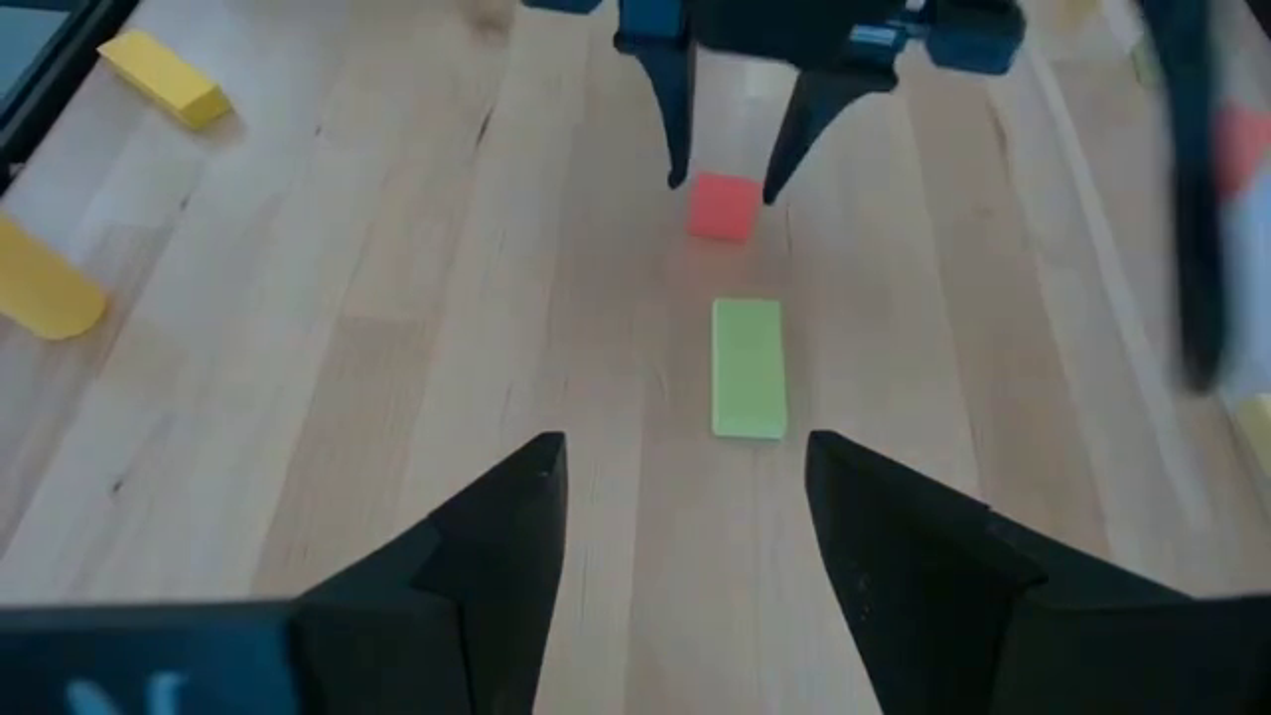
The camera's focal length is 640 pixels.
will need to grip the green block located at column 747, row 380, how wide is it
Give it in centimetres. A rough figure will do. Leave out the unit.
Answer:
3
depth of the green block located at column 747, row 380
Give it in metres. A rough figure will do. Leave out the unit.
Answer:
0.28
